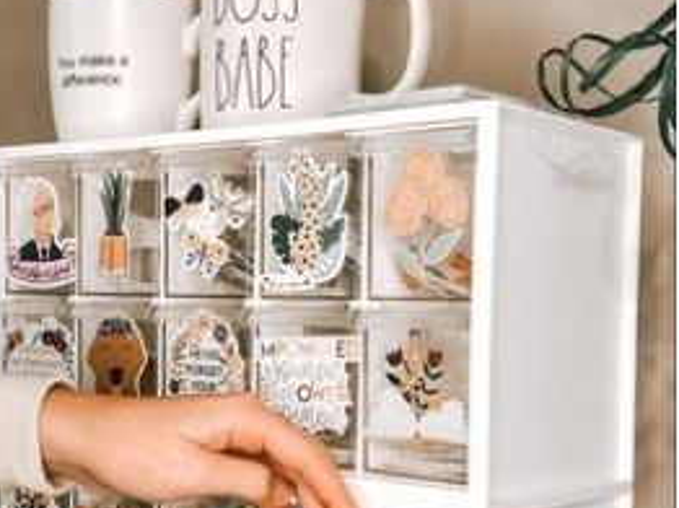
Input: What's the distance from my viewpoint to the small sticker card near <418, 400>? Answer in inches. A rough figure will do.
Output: 43in
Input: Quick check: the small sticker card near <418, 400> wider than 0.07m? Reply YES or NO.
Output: NO
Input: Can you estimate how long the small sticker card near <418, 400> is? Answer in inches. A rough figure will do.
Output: 3in
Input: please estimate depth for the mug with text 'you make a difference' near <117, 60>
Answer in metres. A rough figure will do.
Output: 1.25m
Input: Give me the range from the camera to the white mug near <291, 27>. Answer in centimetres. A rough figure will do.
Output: 117cm
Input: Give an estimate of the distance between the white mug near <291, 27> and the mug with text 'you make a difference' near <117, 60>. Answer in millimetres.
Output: 135mm
